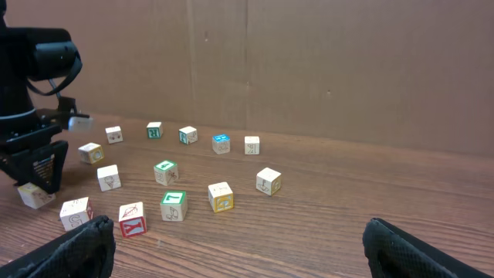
**Question:** Sweeping the gripper from the image's left edge toward its right edge, which object does it meet first, the red-edged block near x=133, y=228 or the white cube near x=268, y=180? Return JSON.
**Answer:** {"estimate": "the red-edged block"}

**Question:** Panning a tight window horizontally from the white cube near x=268, y=180 toward the red-edged block near x=133, y=228: is that a pan to the left or right? Return JSON.
**Answer:** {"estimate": "left"}

